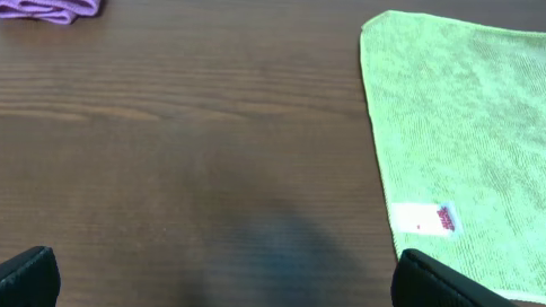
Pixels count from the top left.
In this image, is the white tag seen at (416, 218) less than 100 mm from the tips of the fingers? (yes/no)
Answer:
no
Please estimate how far the green cloth seen at (474, 85) lies ahead of the gripper tips along its pointing axis. (Unit: millimetres)
Answer:
268 mm
Operator check: the green cloth seen at (474, 85) left or right of TCP?
Answer:
right
